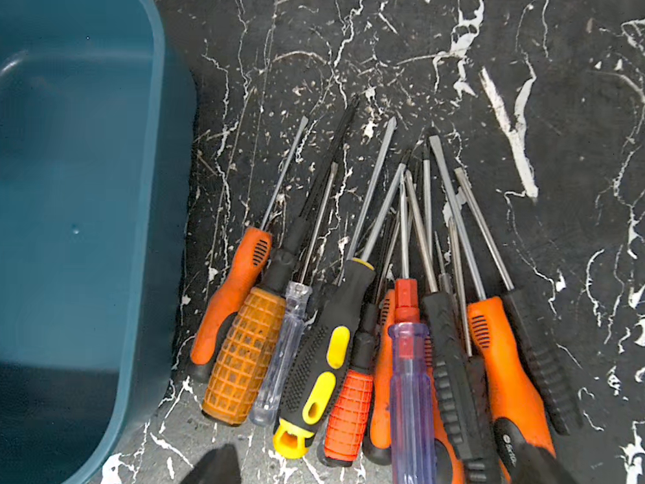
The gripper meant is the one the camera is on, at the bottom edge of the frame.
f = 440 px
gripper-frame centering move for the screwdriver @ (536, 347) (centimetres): right: 8 / down: 7
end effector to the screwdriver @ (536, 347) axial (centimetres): 12
